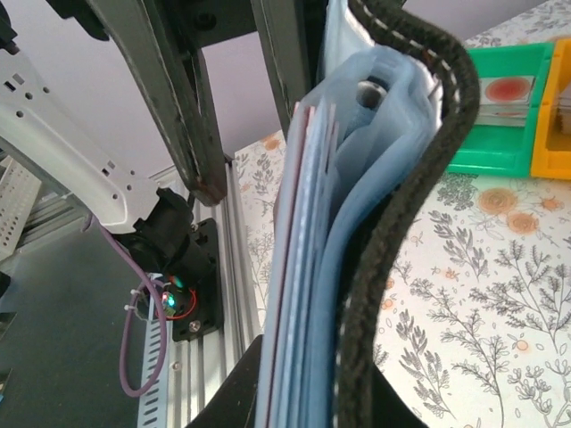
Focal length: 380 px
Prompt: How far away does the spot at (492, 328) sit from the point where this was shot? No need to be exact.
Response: 14 inches.

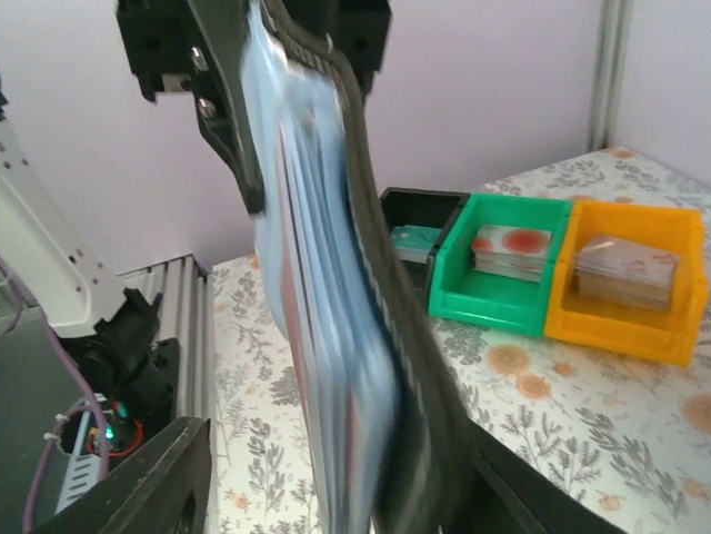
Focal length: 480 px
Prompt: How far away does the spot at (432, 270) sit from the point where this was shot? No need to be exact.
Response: 21 inches.

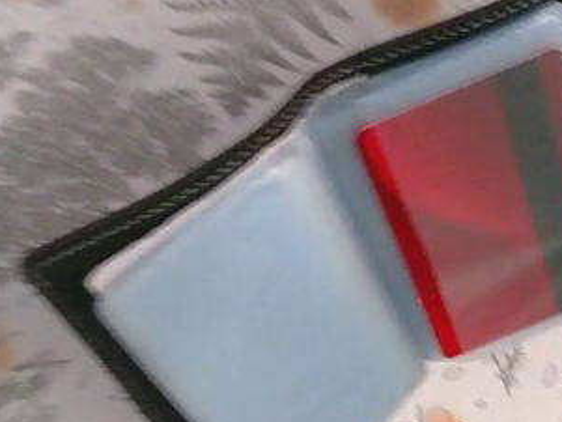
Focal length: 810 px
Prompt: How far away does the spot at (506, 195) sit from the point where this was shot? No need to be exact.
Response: 8 inches.

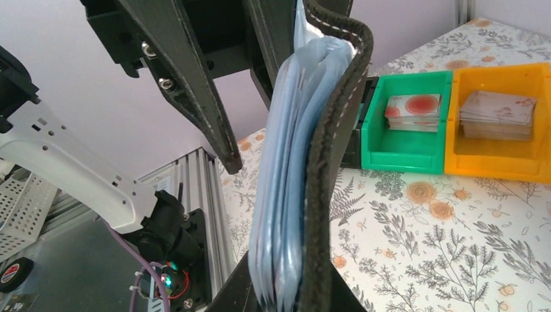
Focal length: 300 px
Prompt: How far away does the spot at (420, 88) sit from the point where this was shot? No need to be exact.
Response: 21 inches.

